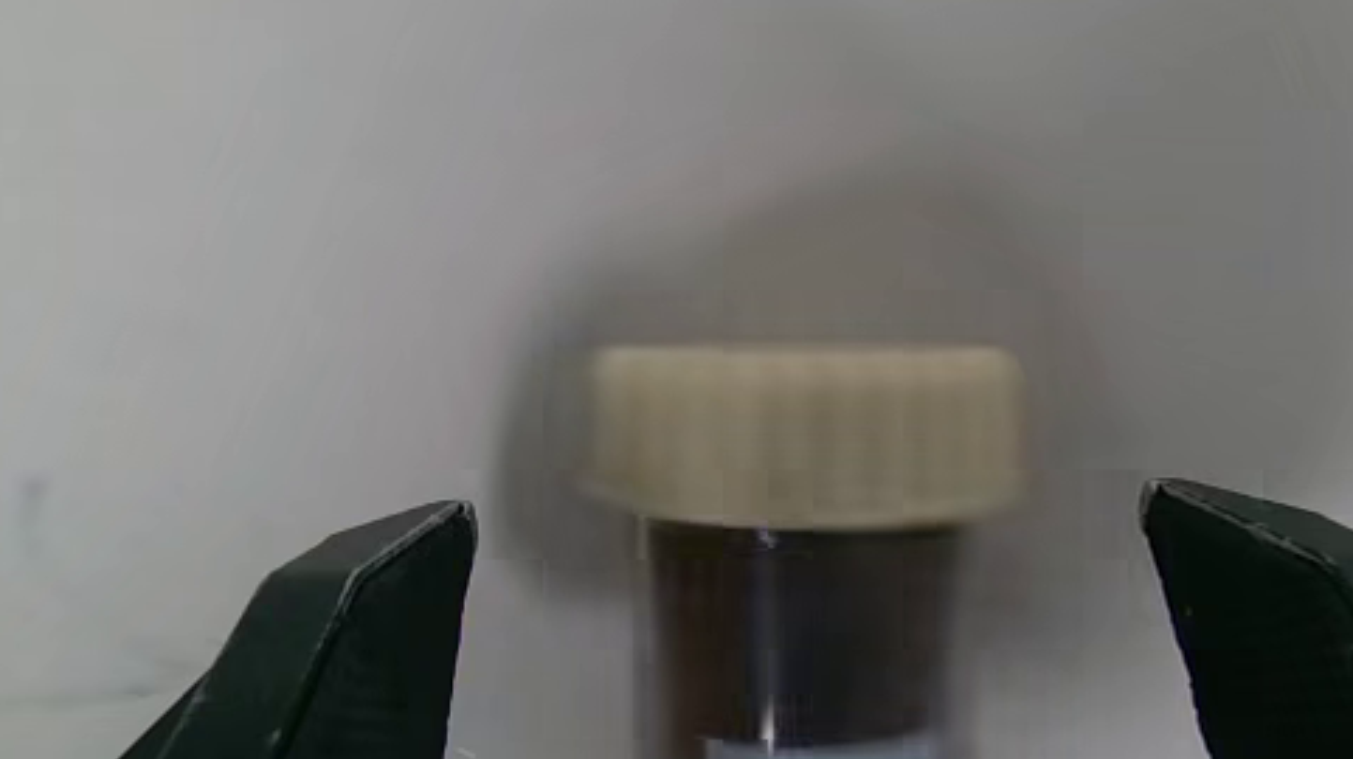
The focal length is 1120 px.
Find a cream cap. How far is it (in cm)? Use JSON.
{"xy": [808, 437], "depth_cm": 8.3}
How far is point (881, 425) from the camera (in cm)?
8.4
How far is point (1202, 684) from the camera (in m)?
0.09
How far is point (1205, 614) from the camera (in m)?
0.09
